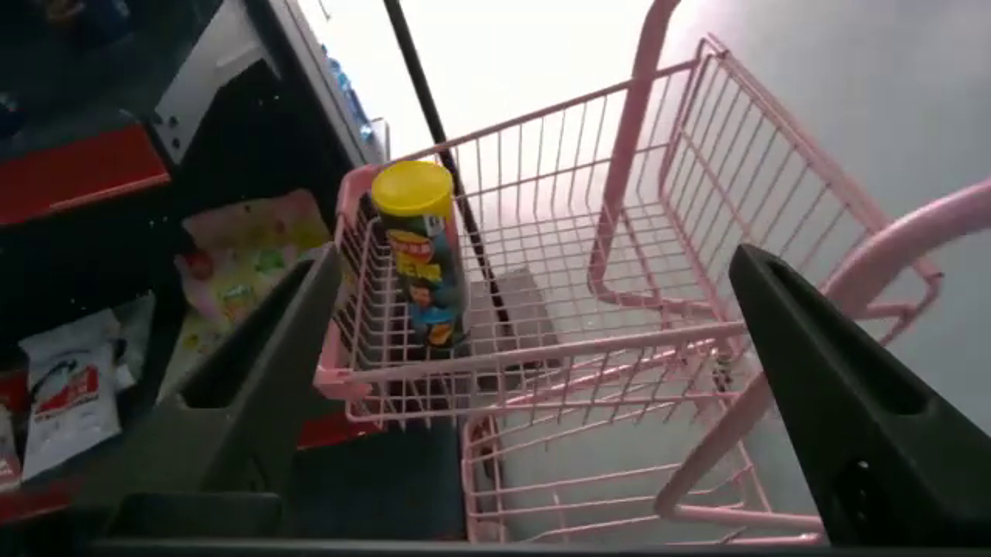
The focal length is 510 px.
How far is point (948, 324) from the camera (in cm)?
113.7
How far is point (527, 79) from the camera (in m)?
2.195
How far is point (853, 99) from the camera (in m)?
1.757
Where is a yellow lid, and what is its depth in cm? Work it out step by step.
Pixel: (414, 184)
Edges: (372, 188), (451, 188)
Size in pixels = 451 - 372 = 79 px
True size: about 6.7 cm
Distance from the camera = focal length * true size / size in pixels = 510 * 6.7 / 79 = 43.3 cm
